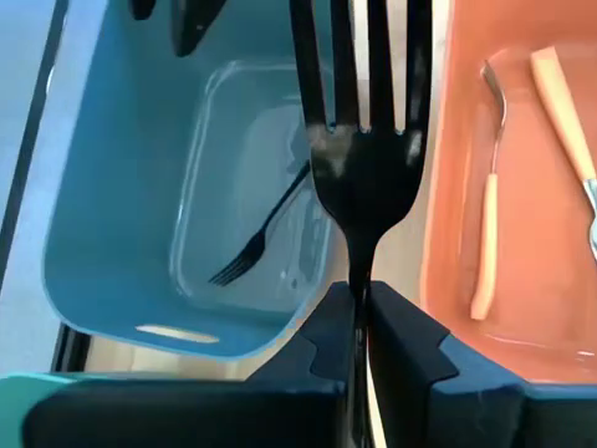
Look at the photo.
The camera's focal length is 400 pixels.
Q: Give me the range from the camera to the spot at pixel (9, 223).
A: 1621 mm
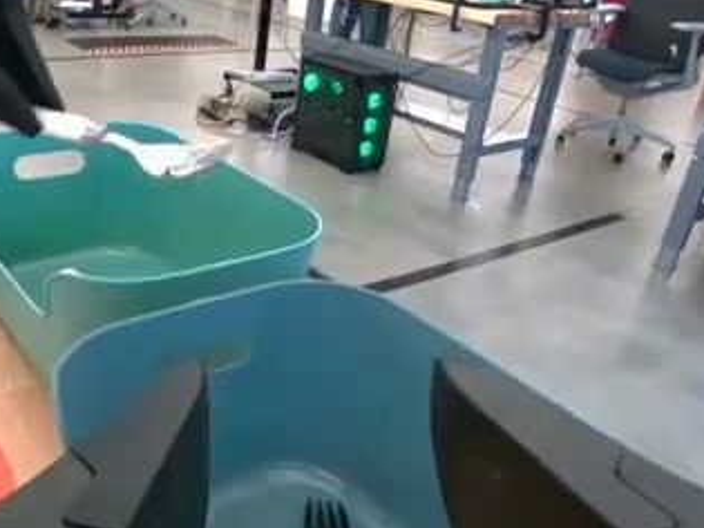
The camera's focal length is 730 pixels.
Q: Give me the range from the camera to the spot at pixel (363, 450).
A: 405 mm
